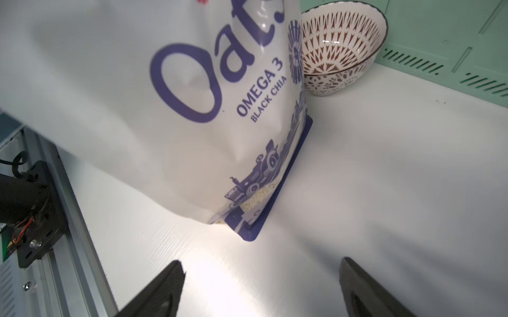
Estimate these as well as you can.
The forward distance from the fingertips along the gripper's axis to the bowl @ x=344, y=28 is 21cm.
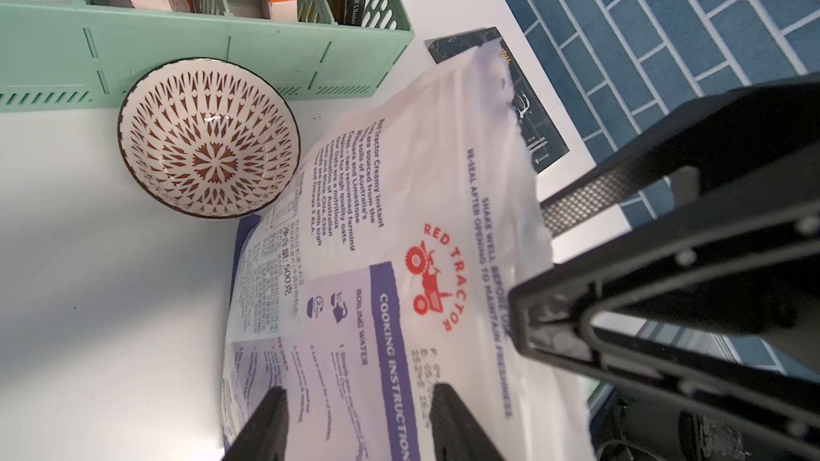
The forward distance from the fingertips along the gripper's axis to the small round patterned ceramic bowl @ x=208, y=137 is 20cm.
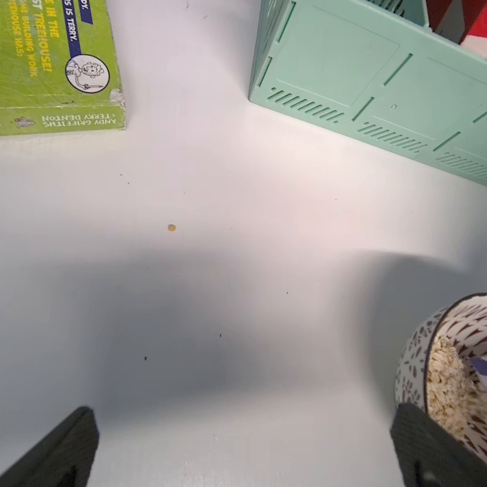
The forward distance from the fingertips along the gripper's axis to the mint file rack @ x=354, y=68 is 16cm.
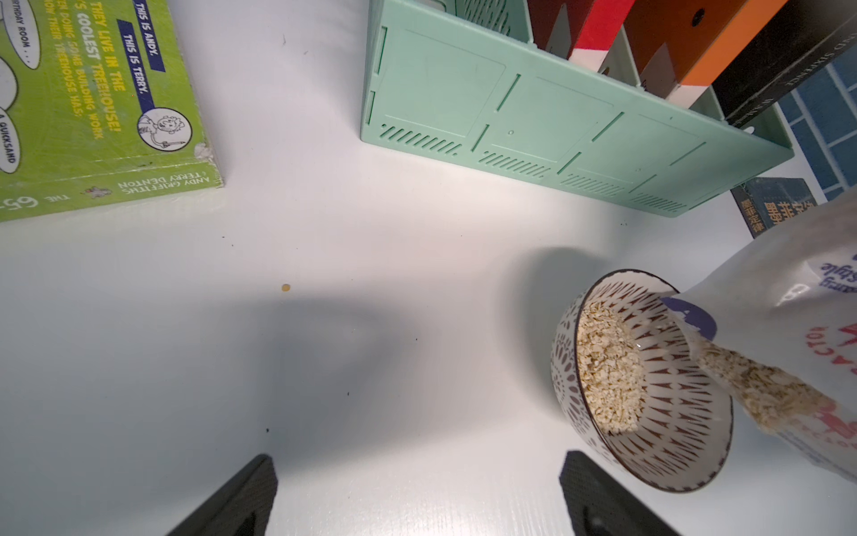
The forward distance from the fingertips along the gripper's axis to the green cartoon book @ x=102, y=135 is 10cm.
